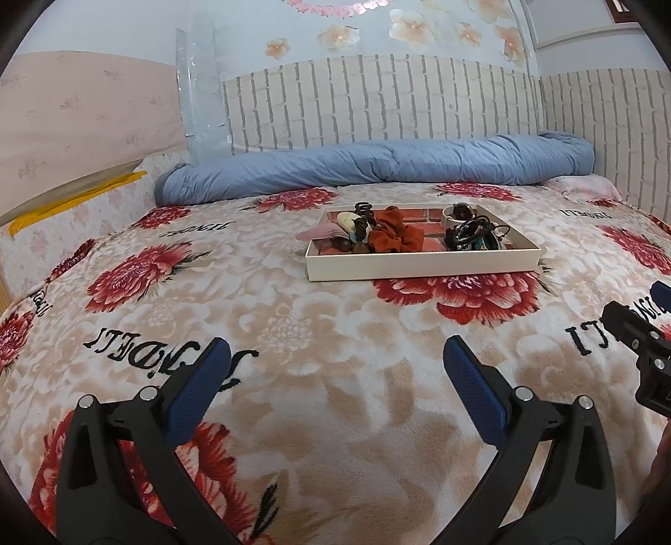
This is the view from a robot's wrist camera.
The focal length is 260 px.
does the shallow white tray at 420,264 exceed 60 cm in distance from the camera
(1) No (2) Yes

(1)

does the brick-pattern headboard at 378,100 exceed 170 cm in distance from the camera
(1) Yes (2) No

(2)

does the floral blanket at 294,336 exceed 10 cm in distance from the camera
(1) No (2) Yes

(2)

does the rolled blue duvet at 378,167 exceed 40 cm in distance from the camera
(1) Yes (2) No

(1)

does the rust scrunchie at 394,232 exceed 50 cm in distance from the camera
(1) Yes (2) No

(2)

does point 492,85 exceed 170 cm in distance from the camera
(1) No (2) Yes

(1)

